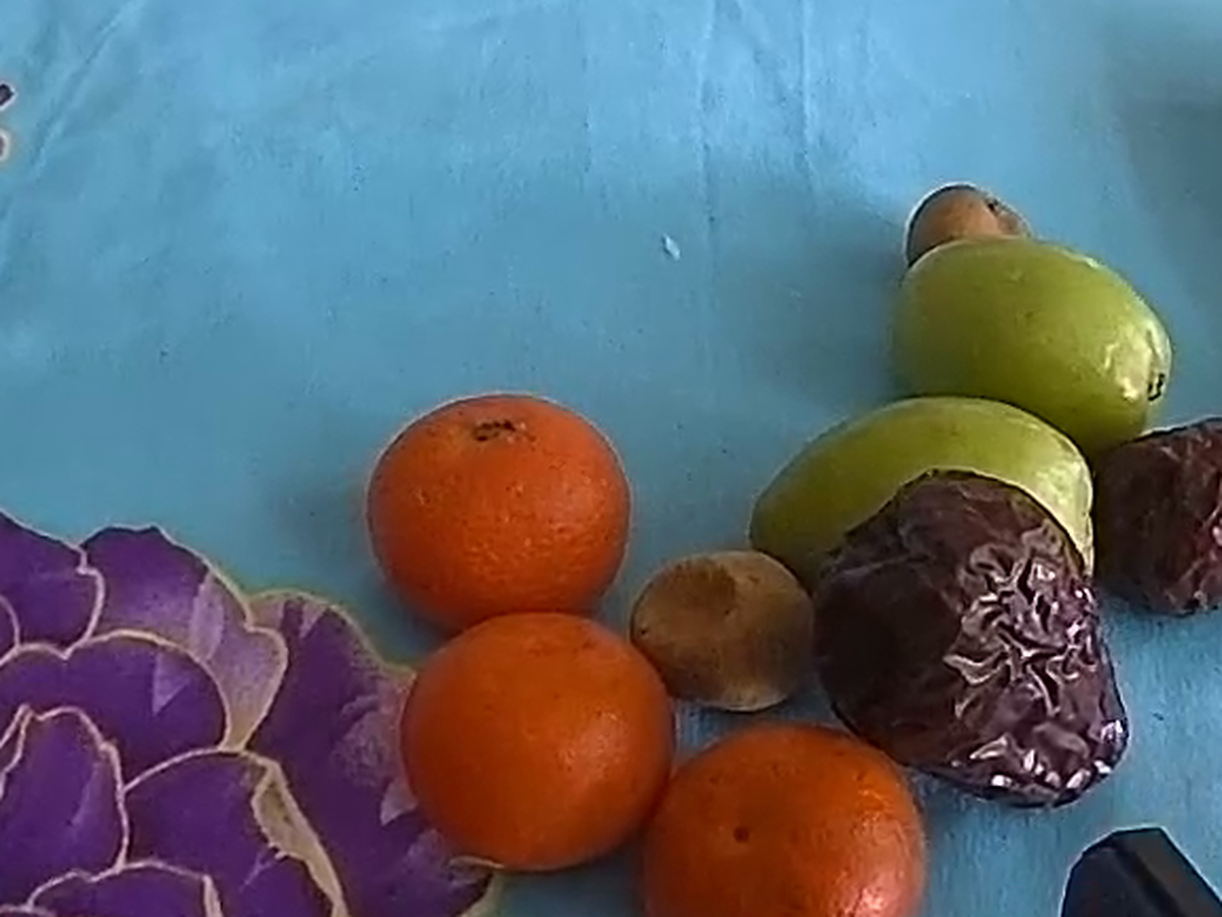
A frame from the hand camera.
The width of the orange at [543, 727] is 3.4 cm.
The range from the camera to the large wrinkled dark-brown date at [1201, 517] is 18.0 cm.
